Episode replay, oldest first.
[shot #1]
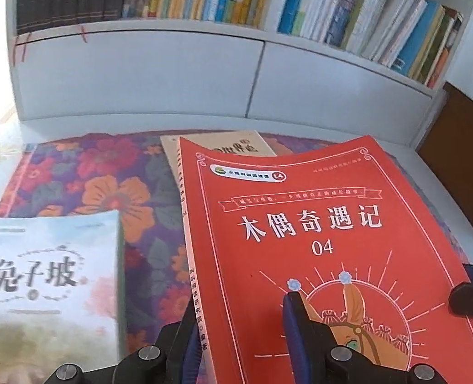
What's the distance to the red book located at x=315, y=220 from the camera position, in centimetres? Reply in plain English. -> In camera coordinates, the red book located at x=315, y=220 has a depth of 16.5 centimeters.
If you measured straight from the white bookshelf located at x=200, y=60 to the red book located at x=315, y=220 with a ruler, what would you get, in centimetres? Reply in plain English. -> The segment joining the white bookshelf located at x=200, y=60 and the red book located at x=315, y=220 has a length of 43.1 centimeters.
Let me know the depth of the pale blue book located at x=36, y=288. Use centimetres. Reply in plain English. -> The camera sees the pale blue book located at x=36, y=288 at a depth of 17.4 centimeters.
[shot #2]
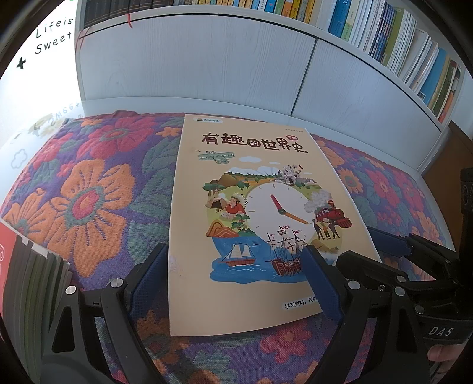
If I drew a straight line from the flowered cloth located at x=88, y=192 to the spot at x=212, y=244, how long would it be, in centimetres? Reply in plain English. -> A string stretched from the flowered cloth located at x=88, y=192 to the spot at x=212, y=244 would measure 12.2 centimeters.
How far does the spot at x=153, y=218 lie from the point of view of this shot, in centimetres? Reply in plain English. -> The distance from the camera to the spot at x=153, y=218 is 12.4 centimeters.
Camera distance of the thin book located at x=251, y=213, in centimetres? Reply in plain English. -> The estimated depth of the thin book located at x=251, y=213 from the camera is 13.4 centimeters.
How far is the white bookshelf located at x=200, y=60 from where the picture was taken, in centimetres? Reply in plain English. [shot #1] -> The white bookshelf located at x=200, y=60 appears at a camera distance of 48.3 centimeters.
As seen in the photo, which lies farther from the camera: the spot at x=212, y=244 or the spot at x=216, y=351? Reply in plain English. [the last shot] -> From the camera's viewpoint, the farther of the spot at x=212, y=244 and the spot at x=216, y=351 is the spot at x=212, y=244.
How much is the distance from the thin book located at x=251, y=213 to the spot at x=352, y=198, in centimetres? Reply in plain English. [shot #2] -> The 3D distance between the thin book located at x=251, y=213 and the spot at x=352, y=198 comes to 13.4 centimeters.
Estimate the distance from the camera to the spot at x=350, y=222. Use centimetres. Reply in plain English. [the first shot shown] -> The spot at x=350, y=222 appears at a camera distance of 16.6 centimeters.
